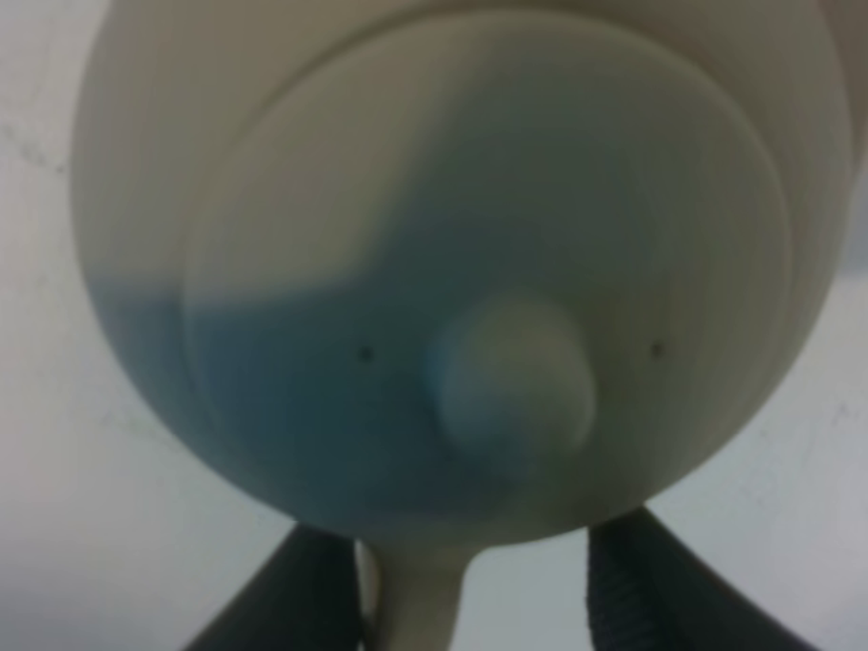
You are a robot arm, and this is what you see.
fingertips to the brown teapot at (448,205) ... 6.2 cm.
